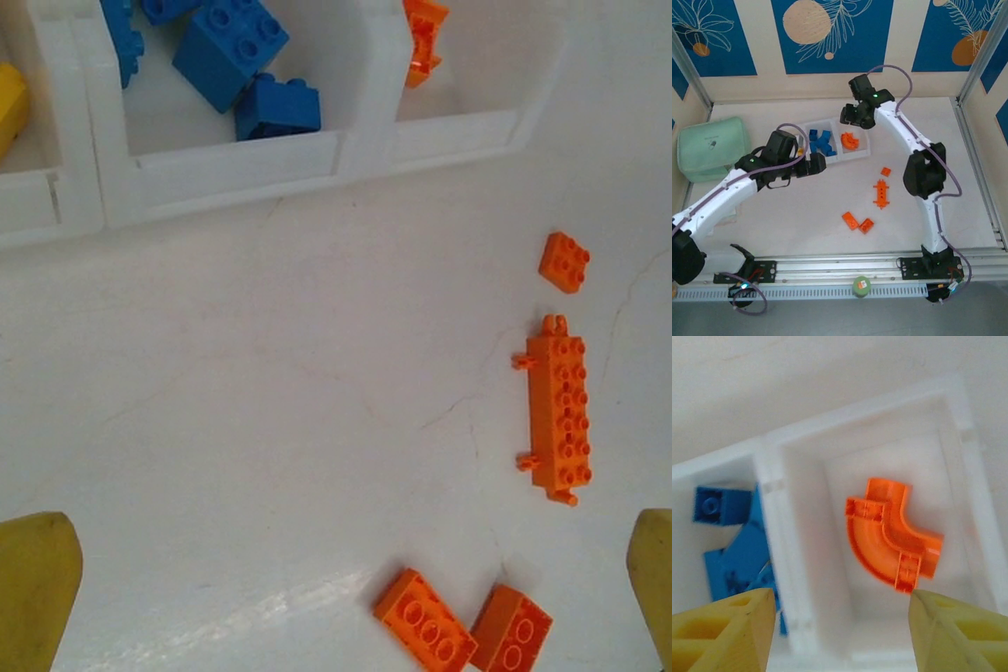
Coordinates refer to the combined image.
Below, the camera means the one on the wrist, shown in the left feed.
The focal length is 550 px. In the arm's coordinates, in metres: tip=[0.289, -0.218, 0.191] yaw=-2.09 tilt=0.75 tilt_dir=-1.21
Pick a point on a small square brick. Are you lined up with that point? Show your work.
Small square brick: at (566, 261)
Where the gripper would land if lowered vertically: (152, 453)
Gap right in the picture ≈ 0.259 m
Gap up in the picture ≈ 0.111 m
Picture right, in the arm's axes = (cos(yaw), sin(yaw)) = (cos(-2.09), sin(-2.09)) = (-0.496, -0.868)
Picture up, in the arm's axes = (-sin(yaw), cos(yaw)) = (0.868, -0.496)
Move = gap right · picture right + gap up · picture up = 0.259 · (-0.496, -0.868) + 0.111 · (0.868, -0.496) = (-0.032, -0.280) m
Goal = tip + move = (0.289, -0.218) + (-0.032, -0.280) = (0.257, -0.498) m
Distance to move = √((-0.032)² + (-0.280)²) = 0.282 m
Lined up (within 0.02 m)? 0.282 ≥ 0.02, so no
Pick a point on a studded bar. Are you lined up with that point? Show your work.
Studded bar: at (557, 409)
Where the gripper would land if lowered vertically: (152, 453)
Gap right in the picture ≈ 0.240 m
Gap up in the picture ≈ 0.014 m
Picture right, in the arm's axes = (cos(yaw), sin(yaw)) = (cos(-2.09), sin(-2.09)) = (-0.496, -0.868)
Picture up, in the arm's axes = (-sin(yaw), cos(yaw)) = (0.868, -0.496)
Move = gap right · picture right + gap up · picture up = 0.240 · (-0.496, -0.868) + 0.014 · (0.868, -0.496) = (-0.107, -0.215) m
Goal = tip + move = (0.289, -0.218) + (-0.107, -0.215) = (0.182, -0.433) m
Distance to move = √((-0.107)² + (-0.215)²) = 0.240 m
Lined up (within 0.02 m)? 0.240 ≥ 0.02, so no
